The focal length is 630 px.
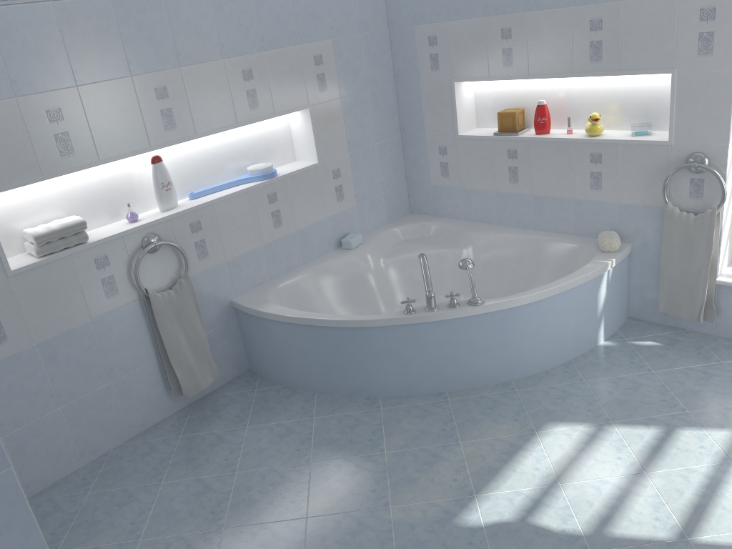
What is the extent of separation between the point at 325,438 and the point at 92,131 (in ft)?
5.65

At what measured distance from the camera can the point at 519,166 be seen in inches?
146

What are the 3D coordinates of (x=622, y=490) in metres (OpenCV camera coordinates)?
(0.97, 0.81, 2.40)

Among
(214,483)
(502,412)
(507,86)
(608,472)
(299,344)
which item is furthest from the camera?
(507,86)

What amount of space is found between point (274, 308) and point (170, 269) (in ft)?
1.81

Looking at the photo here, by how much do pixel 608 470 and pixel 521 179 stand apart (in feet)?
5.93

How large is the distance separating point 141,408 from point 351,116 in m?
2.06

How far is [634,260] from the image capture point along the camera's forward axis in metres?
3.43

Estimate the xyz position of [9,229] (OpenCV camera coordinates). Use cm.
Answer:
(-156, -20, 277)

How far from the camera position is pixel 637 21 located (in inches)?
117

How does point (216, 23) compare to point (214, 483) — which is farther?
point (216, 23)

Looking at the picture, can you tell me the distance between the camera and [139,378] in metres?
3.14

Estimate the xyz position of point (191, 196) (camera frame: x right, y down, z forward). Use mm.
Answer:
(-909, -405, 3311)

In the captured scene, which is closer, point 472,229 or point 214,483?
point 214,483

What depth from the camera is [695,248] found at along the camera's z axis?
311cm

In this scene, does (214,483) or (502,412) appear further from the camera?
(502,412)

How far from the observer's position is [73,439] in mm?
2948

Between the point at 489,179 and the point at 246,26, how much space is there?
1659mm

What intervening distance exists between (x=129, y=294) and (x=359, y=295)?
1364 mm

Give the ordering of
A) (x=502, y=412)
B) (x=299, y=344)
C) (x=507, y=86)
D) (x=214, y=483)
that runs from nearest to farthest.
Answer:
1. (x=214, y=483)
2. (x=502, y=412)
3. (x=299, y=344)
4. (x=507, y=86)

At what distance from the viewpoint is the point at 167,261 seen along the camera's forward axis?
3142mm

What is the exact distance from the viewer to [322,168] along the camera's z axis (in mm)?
3779

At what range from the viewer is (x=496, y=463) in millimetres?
2626
